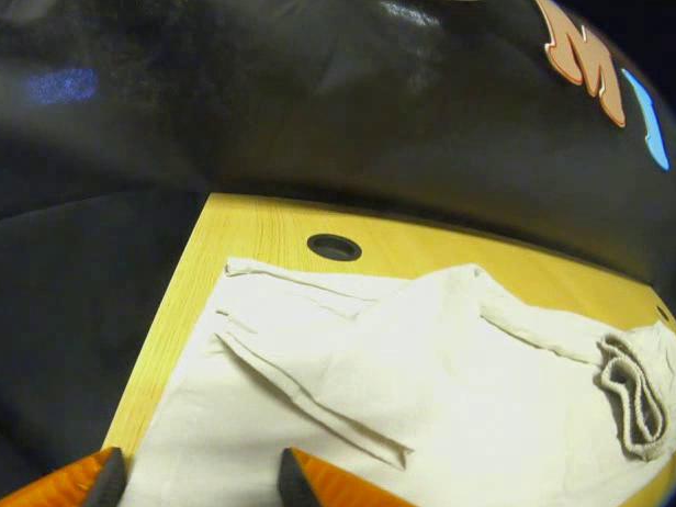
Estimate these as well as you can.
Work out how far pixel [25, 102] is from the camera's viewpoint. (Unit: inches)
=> 2.1 in
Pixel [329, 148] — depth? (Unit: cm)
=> 8.8 cm
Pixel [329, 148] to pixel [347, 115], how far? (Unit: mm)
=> 11 mm
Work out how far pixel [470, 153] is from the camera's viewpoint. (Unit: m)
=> 0.090 m
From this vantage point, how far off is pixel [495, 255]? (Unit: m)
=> 0.100 m
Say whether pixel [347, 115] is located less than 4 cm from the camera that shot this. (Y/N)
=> N
